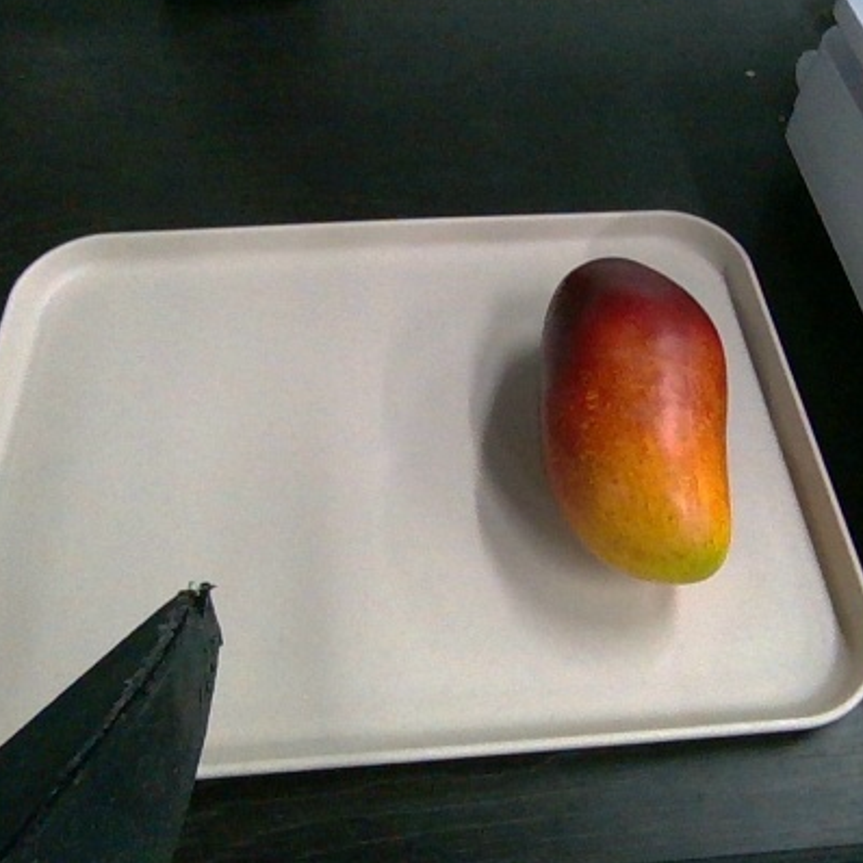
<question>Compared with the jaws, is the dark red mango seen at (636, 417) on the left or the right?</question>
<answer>right</answer>
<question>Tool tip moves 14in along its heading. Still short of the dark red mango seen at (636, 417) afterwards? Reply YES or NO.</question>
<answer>NO</answer>
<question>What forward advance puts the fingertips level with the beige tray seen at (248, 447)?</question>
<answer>0.192m</answer>
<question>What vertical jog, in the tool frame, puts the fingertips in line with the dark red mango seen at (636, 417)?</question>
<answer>0.067m down</answer>
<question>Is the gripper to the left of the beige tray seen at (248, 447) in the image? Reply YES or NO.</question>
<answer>NO</answer>
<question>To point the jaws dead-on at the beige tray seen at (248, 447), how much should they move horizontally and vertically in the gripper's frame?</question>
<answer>0.094m left and 0.107m down</answer>
